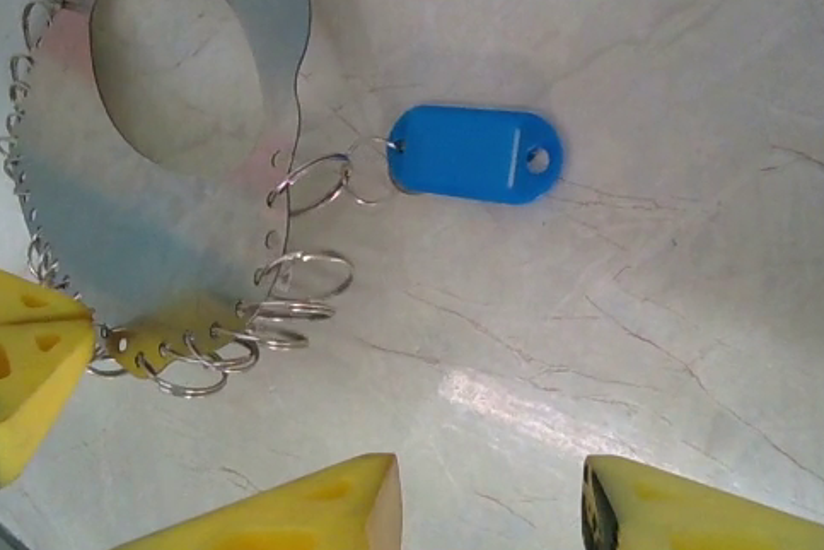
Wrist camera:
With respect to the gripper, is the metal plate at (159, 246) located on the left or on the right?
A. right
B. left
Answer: B
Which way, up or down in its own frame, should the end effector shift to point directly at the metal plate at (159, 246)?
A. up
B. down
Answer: B
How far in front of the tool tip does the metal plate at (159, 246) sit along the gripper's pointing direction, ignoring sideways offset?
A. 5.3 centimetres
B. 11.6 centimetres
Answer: B
